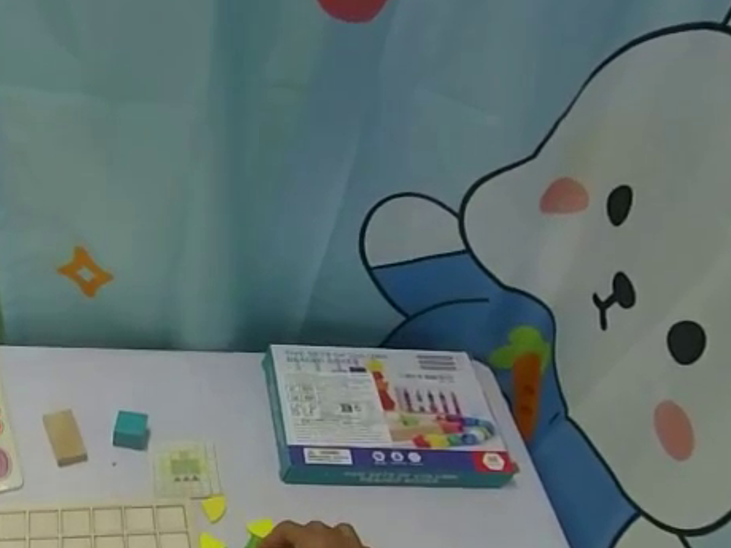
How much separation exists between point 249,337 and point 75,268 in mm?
245

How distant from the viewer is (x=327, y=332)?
95.5 centimetres

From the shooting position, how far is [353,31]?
26.73 inches

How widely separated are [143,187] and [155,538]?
355 millimetres

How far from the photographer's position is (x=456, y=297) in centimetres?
91.3

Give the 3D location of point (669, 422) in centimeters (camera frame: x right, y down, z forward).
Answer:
(23.1, 13.4, 71.5)

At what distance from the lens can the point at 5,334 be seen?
0.80 metres

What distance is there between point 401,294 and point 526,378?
0.17 meters

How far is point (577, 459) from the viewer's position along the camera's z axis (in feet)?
2.67

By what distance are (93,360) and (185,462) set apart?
0.17 m

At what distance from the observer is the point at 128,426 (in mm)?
733

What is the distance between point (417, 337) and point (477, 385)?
0.360ft

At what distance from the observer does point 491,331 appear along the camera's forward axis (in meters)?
0.93

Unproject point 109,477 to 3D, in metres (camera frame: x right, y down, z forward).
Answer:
(-0.233, 0.214, 0.699)

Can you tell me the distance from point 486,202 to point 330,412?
0.27 meters

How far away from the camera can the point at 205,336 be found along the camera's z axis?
0.90 meters

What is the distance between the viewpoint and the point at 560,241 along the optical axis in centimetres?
83.3

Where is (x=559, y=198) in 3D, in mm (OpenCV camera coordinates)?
(169, -76, 811)
